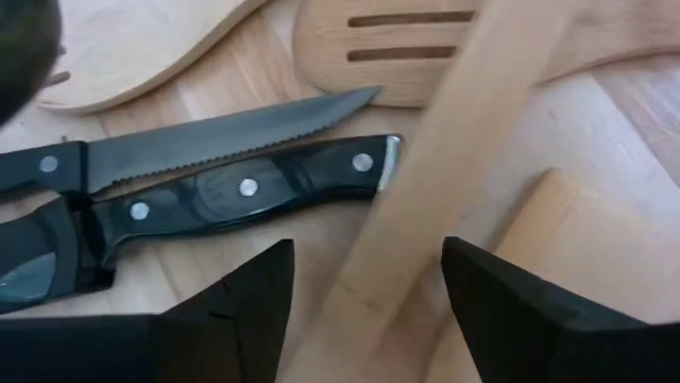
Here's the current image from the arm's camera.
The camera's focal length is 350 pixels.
Prompt: What lateral offset separates the pale wooden handle @ (404, 213) from the gripper's fingertips? Tell me briefly.
Response: 0.009m to the right, approximately.

Prompt: As seen by the hand camera, should the hand move up or down to line up on the pale wooden handle @ (404, 213)? Tell me briefly.
Response: Up, in its own frame.

